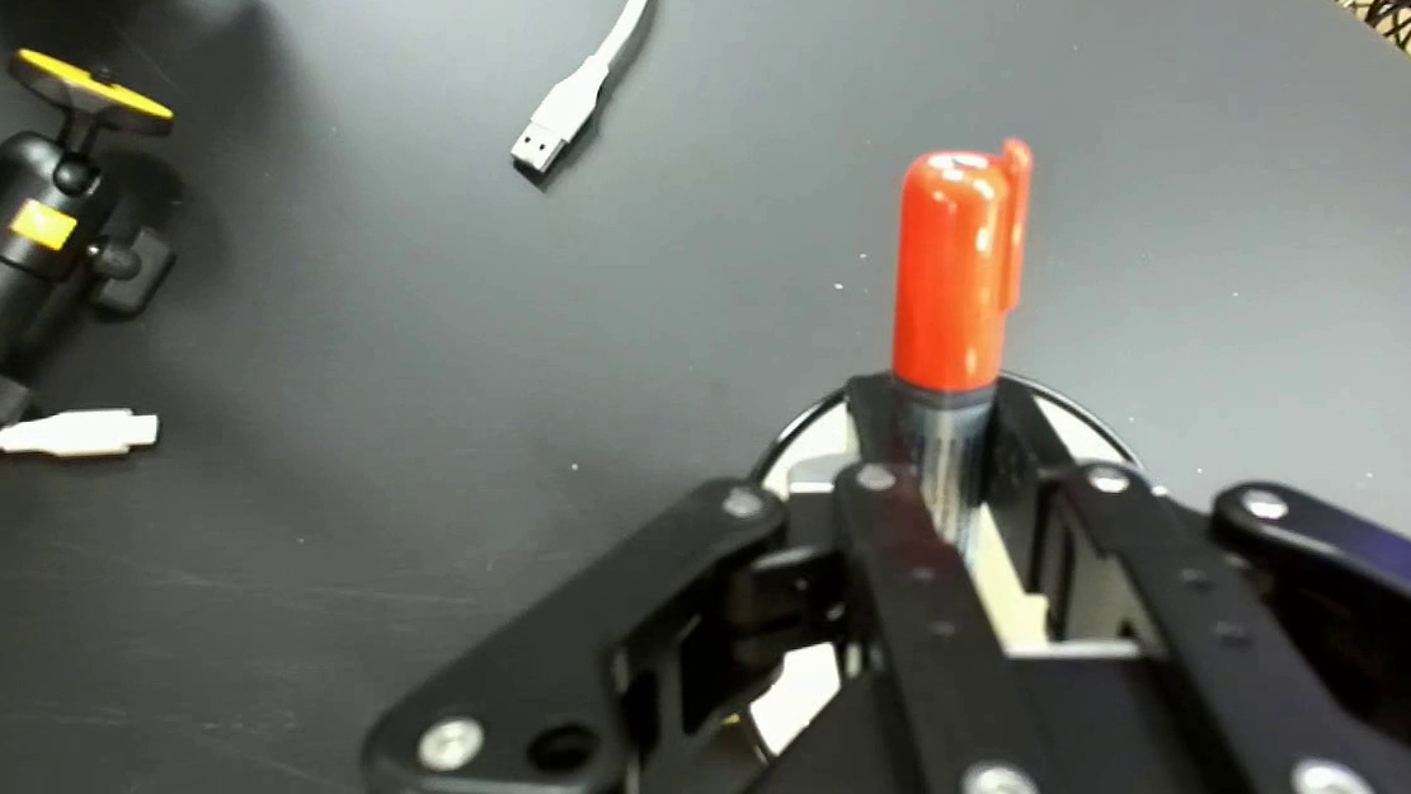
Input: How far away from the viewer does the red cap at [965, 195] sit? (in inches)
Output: around 5.5 inches
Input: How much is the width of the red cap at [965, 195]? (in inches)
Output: around 0.8 inches
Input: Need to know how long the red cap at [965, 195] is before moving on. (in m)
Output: around 0.038 meters
